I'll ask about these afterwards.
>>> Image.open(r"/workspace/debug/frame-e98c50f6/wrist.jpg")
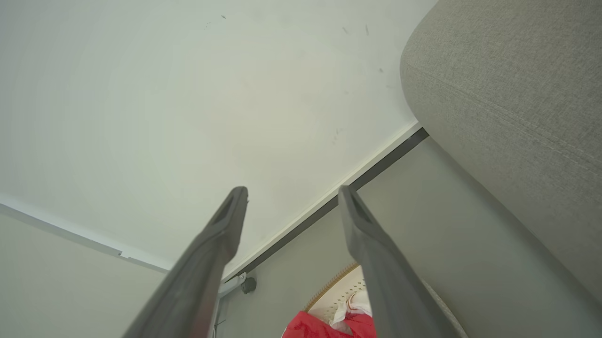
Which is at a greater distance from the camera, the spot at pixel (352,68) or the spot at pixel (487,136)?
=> the spot at pixel (352,68)
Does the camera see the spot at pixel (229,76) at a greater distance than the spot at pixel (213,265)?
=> yes
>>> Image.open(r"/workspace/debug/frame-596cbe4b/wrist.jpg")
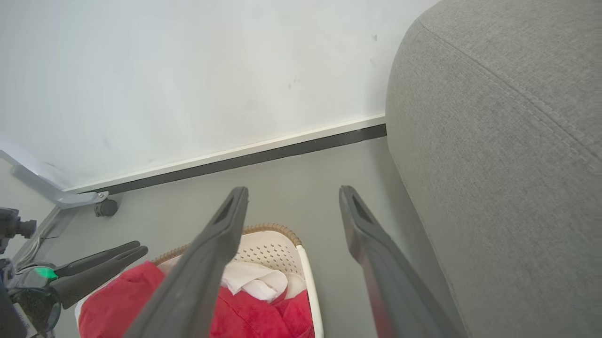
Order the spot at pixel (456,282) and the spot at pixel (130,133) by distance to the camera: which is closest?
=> the spot at pixel (456,282)
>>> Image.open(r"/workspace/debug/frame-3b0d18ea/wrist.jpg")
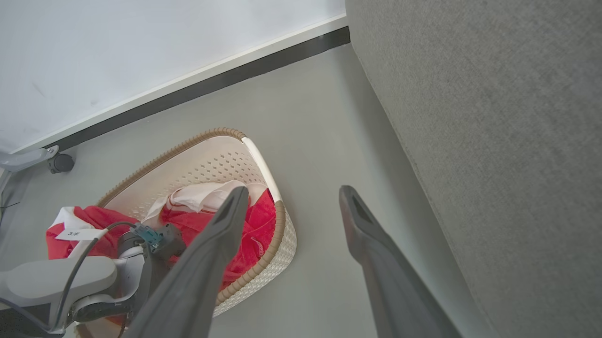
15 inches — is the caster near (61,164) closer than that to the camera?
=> no
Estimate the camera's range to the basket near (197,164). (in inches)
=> 14.9 inches
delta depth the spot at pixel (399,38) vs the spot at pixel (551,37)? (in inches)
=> 5.0 inches
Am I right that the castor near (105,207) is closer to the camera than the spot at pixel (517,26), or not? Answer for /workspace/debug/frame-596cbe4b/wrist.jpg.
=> no
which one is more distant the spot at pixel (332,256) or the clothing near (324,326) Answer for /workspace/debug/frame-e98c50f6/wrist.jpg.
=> the spot at pixel (332,256)
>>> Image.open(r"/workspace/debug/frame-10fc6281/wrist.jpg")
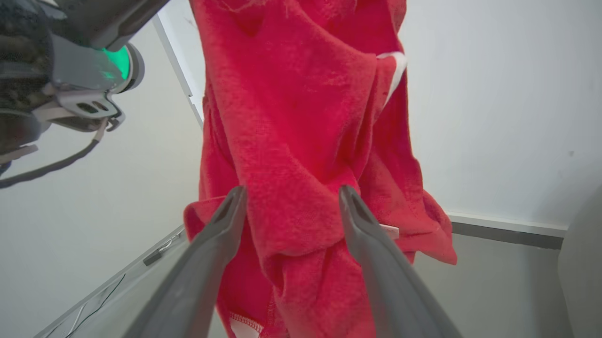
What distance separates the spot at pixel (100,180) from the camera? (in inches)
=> 26.3 inches
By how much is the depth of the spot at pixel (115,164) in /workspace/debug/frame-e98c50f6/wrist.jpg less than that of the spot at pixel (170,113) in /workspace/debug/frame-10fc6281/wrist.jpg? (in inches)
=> 4.8 inches
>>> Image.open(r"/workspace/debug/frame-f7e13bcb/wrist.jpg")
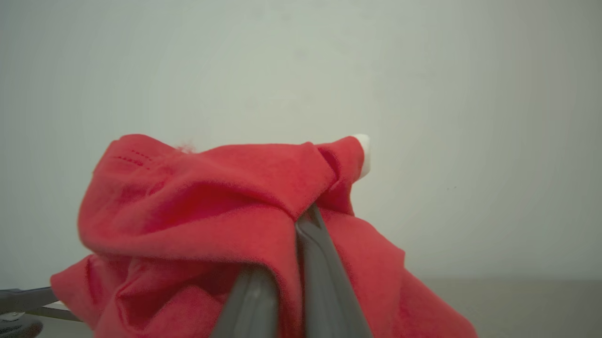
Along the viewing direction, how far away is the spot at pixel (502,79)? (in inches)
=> 21.6 inches
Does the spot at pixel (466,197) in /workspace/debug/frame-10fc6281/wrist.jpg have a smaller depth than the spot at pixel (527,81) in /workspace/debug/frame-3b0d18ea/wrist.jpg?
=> no
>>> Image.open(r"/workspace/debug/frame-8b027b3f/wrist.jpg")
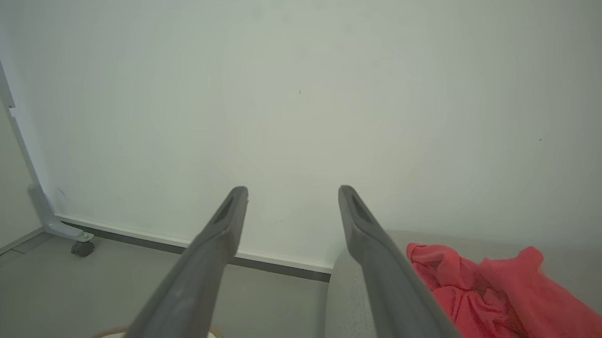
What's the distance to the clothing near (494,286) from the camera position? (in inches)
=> 9.0 inches
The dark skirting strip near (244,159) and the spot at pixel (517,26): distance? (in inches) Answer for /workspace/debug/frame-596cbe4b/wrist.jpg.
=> 23.7 inches
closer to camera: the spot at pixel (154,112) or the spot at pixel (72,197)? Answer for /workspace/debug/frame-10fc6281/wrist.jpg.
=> the spot at pixel (72,197)
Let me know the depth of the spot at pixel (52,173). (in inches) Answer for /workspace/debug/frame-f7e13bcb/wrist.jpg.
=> 25.5 inches
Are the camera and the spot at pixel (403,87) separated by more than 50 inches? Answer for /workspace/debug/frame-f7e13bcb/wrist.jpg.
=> no
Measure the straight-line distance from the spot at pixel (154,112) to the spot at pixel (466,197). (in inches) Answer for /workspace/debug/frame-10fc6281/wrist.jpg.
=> 37.6 inches
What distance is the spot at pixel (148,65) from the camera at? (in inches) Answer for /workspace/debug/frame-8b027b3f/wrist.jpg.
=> 22.9 inches
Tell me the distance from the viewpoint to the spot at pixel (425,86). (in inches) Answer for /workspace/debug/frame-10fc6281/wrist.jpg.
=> 19.3 inches
